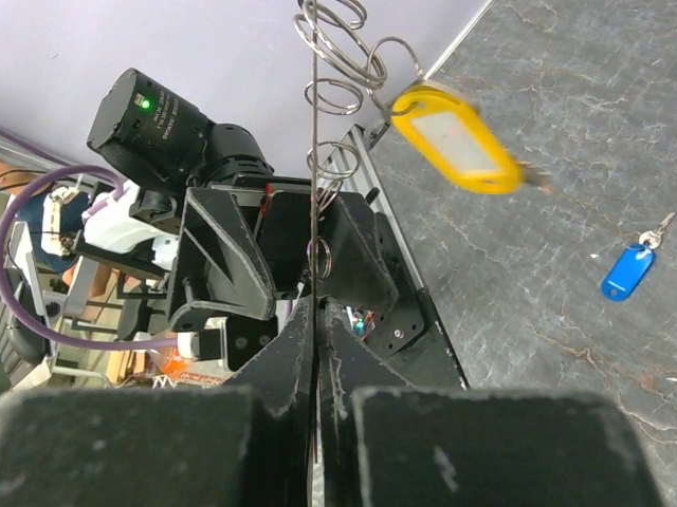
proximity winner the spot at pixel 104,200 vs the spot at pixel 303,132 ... the spot at pixel 104,200
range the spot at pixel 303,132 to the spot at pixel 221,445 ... 30.4 inches
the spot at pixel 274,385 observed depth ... 3.1 inches
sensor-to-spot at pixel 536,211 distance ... 17.5 inches
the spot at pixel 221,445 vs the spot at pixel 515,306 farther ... the spot at pixel 515,306
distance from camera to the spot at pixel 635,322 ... 13.7 inches
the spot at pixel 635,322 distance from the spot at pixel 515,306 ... 4.0 inches
